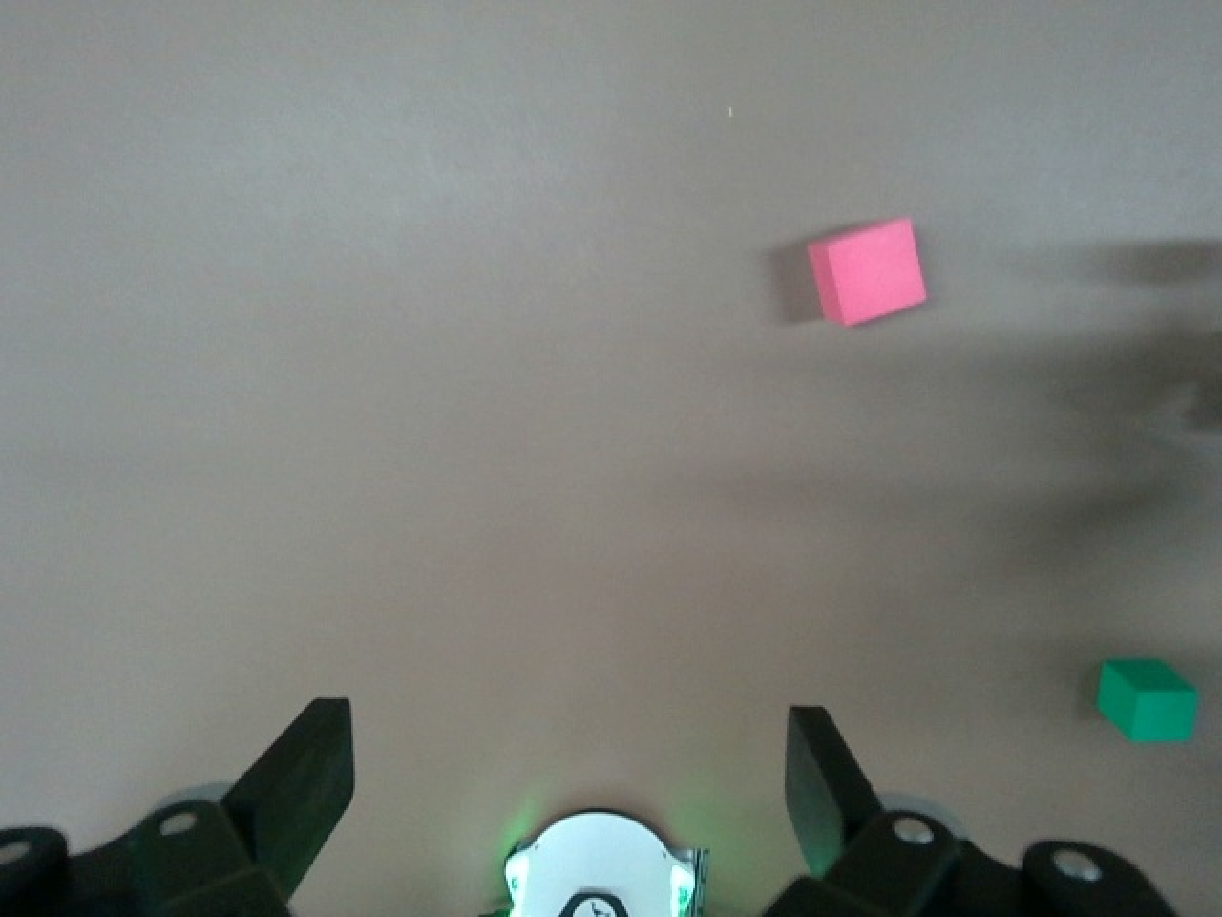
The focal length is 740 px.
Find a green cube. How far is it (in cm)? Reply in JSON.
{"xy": [1148, 698], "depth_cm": 61.6}
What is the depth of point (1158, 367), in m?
0.588
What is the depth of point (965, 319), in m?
0.582
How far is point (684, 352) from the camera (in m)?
0.597
